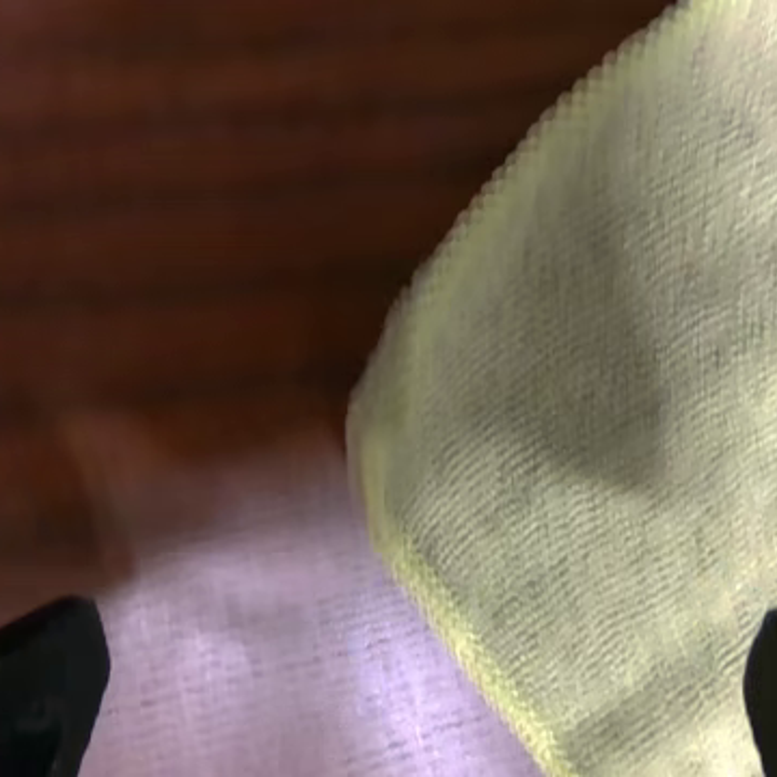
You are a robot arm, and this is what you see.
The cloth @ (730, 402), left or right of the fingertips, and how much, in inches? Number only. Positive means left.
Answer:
-2.2
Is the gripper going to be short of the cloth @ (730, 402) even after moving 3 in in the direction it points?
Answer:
No
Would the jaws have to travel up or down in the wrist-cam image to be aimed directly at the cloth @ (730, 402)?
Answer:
up
